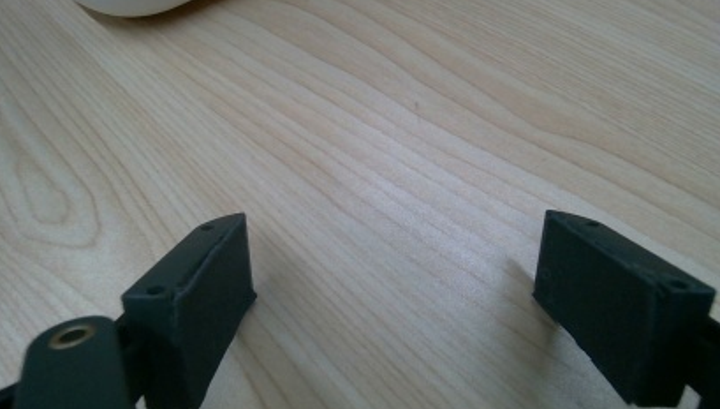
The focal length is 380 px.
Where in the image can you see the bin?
[134, 2]

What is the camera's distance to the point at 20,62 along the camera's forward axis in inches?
5.93

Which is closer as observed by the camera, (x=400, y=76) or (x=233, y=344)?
(x=233, y=344)

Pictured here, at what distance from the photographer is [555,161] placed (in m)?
0.126

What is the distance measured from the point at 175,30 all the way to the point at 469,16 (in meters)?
0.124

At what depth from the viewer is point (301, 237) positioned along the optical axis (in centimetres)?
11.3

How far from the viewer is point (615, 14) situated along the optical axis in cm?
16.2

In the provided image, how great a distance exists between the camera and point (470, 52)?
15.2 cm

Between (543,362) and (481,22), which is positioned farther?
(481,22)

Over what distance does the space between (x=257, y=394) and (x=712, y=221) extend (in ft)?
0.459

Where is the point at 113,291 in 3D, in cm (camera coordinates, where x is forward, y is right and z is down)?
(10.6, -6.8, 2.4)

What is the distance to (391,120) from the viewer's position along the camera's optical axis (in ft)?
0.442

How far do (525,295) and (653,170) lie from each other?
65 mm

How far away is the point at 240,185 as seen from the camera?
122 millimetres

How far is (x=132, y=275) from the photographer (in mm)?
108

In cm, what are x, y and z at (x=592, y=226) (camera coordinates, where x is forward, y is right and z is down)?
(8.0, 4.9, 0.5)

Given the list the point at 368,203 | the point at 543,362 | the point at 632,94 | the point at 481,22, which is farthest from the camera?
the point at 481,22

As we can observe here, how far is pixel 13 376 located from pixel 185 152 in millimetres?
73
